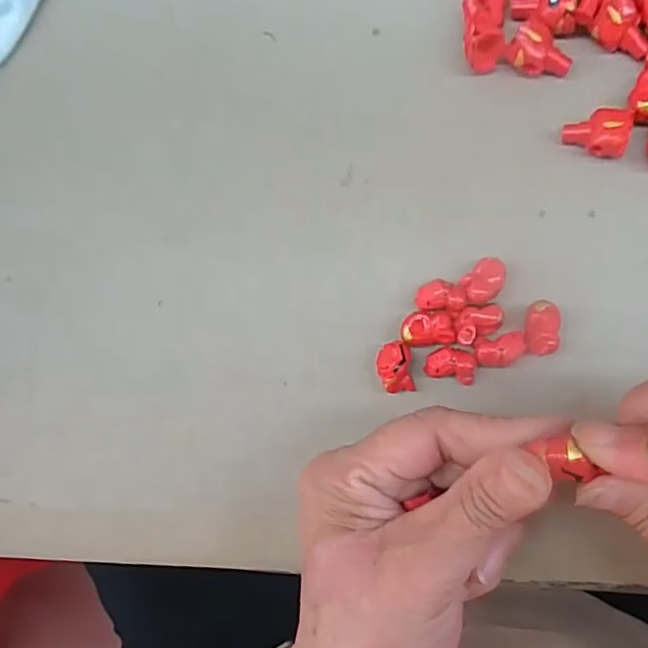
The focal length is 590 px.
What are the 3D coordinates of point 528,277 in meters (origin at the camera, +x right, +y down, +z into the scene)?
(0.086, -0.017, 0.244)

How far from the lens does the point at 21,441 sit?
0.272m

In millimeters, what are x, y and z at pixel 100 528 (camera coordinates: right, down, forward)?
(-98, 93, 261)

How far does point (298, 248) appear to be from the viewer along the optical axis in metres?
0.263

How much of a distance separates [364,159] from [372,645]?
19.2 cm

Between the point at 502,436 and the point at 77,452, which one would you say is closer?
the point at 502,436

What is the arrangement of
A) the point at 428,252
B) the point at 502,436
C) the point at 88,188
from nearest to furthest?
the point at 502,436 → the point at 428,252 → the point at 88,188

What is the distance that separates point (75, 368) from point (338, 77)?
16.6cm

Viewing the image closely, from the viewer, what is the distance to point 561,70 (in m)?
0.250

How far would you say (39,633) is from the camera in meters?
1.009

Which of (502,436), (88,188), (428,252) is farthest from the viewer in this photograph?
(88,188)

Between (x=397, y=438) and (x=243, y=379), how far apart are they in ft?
0.308

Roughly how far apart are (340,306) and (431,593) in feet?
0.424

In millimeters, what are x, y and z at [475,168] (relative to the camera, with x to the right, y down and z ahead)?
(65, -61, 257)

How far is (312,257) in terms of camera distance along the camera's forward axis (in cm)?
26.2

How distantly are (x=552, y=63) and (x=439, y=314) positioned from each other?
10.7 cm

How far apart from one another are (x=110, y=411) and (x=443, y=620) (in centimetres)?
16.9

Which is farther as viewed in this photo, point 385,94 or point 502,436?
point 385,94

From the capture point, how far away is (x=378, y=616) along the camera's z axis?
0.530ft

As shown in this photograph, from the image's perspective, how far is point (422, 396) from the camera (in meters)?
0.244

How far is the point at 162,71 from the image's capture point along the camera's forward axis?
0.937 ft

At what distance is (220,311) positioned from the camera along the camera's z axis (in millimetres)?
264
